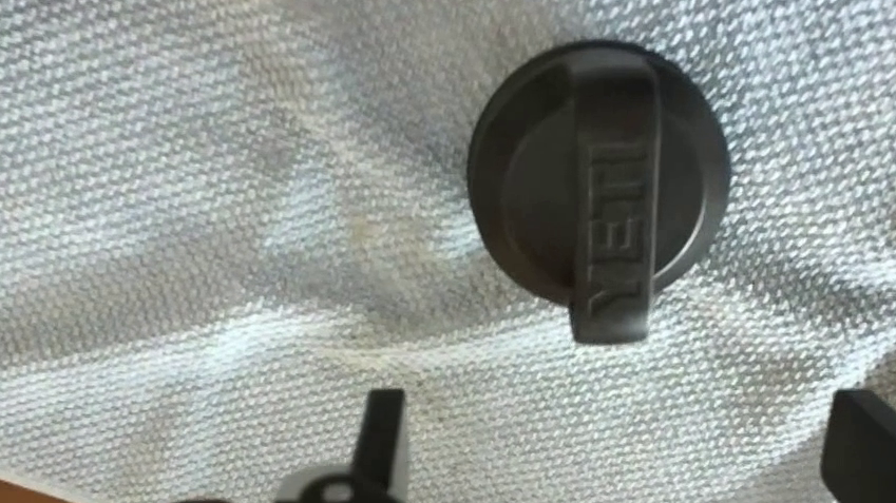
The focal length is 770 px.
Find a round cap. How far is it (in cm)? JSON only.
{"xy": [596, 151], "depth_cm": 18.1}
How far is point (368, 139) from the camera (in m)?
0.264
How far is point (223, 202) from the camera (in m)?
0.279
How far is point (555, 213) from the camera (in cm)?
20.5
